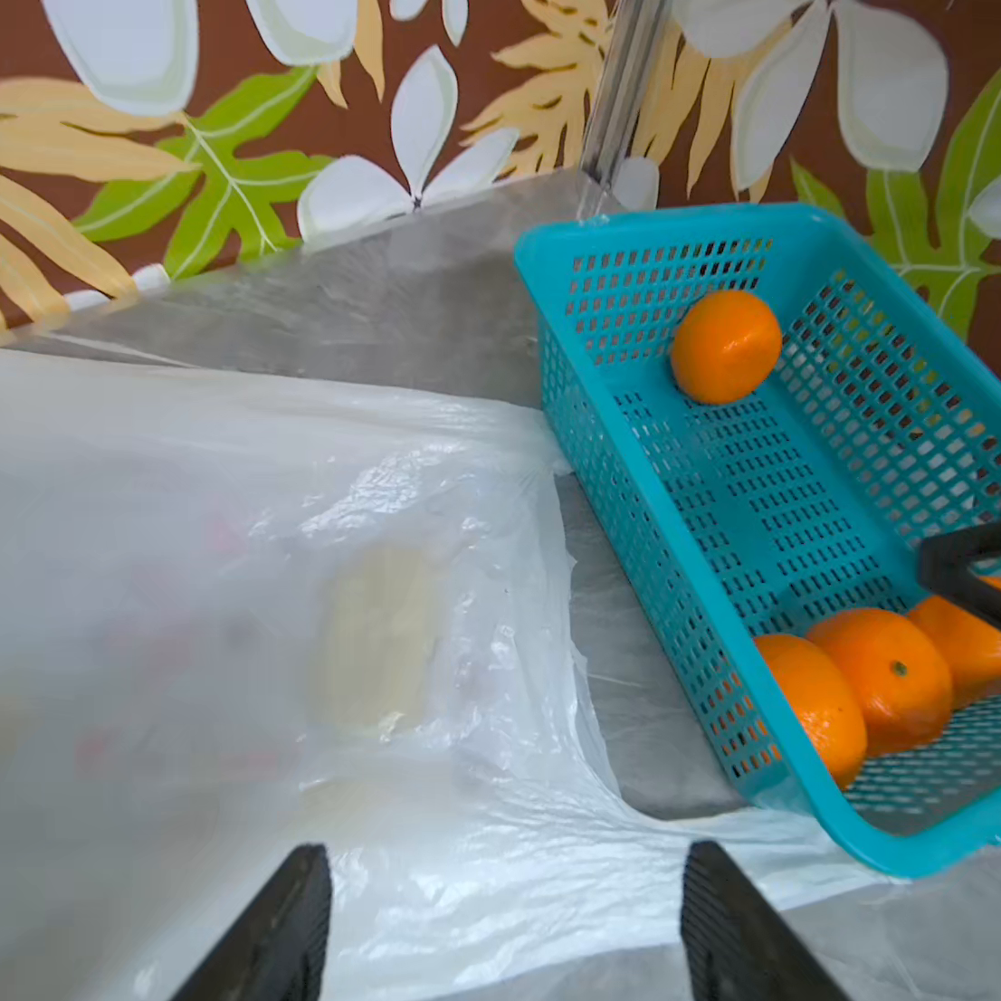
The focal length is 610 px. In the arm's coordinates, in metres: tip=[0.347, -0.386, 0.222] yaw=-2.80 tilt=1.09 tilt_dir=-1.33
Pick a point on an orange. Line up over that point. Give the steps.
Orange: pixel (729, 333)
Where the gripper would land: (417, 949)
Gap right in the picture ≈ 0.179 m
Gap up in the picture ≈ 0.330 m
Picture right, in the arm's axes = (cos(yaw), sin(yaw)) = (cos(-2.80), sin(-2.80)) = (-0.942, -0.335)
Picture up, in the arm's axes = (-sin(yaw), cos(yaw)) = (0.335, -0.942)
Move = gap right * picture right + gap up * picture up = 0.179 * (-0.942, -0.335) + 0.330 * (0.335, -0.942) = (-0.058, -0.371) m
New position = tip + move = (0.347, -0.386) + (-0.058, -0.371) = (0.289, -0.757) m
Length of the move = sqrt((-0.058)^2 + (-0.371)^2) = 0.376 m
Lined up already (within 0.02 m)? 0.376 >= 0.02, so no
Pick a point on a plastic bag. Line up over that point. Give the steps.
Plastic bag: pixel (82, 752)
Where the gripper would land: (417, 949)
Gap right in the picture ≈ -0.155 m
Gap up in the picture ≈ 0.068 m
Picture right, in the arm's axes = (cos(yaw), sin(yaw)) = (cos(-2.80), sin(-2.80)) = (-0.942, -0.335)
Picture up, in the arm's axes = (-sin(yaw), cos(yaw)) = (0.335, -0.942)
Move = gap right * picture right + gap up * picture up = -0.155 * (-0.942, -0.335) + 0.068 * (0.335, -0.942) = (0.169, -0.012) m
New position = tip + move = (0.347, -0.386) + (0.169, -0.012) = (0.516, -0.398) m
Length of the move = sqrt(0.169^2 + (-0.012)^2) = 0.169 m
Lined up already (within 0.02 m)? 0.169 >= 0.02, so no
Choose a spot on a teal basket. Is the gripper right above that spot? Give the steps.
Teal basket: pixel (771, 503)
Where the gripper would land: (417, 949)
Gap right in the picture ≈ 0.225 m
Gap up in the picture ≈ 0.248 m
Picture right, in the arm's axes = (cos(yaw), sin(yaw)) = (cos(-2.80), sin(-2.80)) = (-0.942, -0.335)
Picture up, in the arm's axes = (-sin(yaw), cos(yaw)) = (0.335, -0.942)
Move = gap right * picture right + gap up * picture up = 0.225 * (-0.942, -0.335) + 0.248 * (0.335, -0.942) = (-0.129, -0.309) m
New position = tip + move = (0.347, -0.386) + (-0.129, -0.309) = (0.218, -0.695) m
Length of the move = sqrt((-0.129)^2 + (-0.309)^2) = 0.335 m
Lined up (within 0.02 m)? 0.335 >= 0.02, so no
